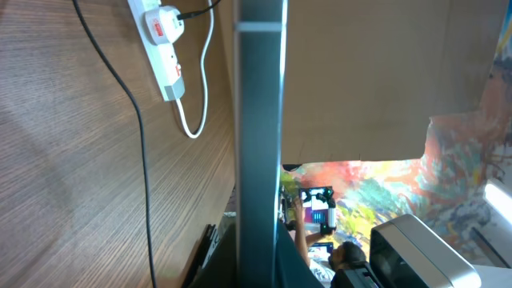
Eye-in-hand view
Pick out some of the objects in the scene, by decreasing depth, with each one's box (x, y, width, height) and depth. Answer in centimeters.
1. brown cardboard box: [282, 0, 226, 163], 78.2 cm
2. white power strip: [128, 0, 57, 102], 42.3 cm

